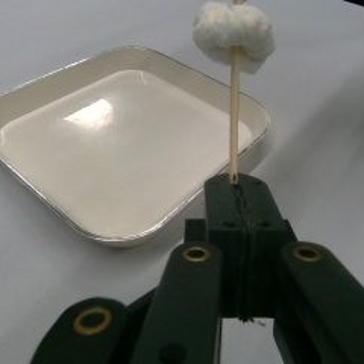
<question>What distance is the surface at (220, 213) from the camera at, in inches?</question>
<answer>3.5</answer>
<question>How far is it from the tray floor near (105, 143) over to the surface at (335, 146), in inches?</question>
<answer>6.4</answer>
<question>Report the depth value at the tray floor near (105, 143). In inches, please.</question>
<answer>8.6</answer>
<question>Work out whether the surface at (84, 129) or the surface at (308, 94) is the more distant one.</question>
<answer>surface at (308, 94)</answer>
